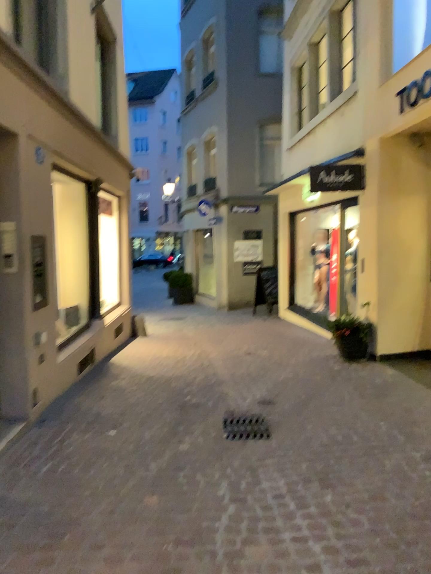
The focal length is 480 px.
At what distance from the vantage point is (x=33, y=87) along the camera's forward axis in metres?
4.08

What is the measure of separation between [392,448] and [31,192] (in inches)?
138

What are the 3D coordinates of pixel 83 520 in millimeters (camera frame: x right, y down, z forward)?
(-681, 1242, 2469)

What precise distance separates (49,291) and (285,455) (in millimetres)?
2577

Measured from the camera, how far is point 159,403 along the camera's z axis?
4461 millimetres

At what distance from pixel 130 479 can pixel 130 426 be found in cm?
96

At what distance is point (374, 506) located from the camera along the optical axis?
101 inches

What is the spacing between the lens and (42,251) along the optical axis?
173 inches

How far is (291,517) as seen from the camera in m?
2.48

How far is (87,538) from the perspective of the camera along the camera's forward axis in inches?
90.7

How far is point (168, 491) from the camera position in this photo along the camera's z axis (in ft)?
9.24

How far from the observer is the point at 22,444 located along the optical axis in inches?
141

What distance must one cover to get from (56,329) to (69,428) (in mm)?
1074

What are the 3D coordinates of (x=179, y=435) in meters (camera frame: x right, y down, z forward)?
(-0.28, 1.22, 3.76)

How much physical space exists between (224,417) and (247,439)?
1.44 ft

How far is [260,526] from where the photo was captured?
240cm

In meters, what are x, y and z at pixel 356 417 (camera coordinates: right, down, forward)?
(1.21, 1.16, 4.03)
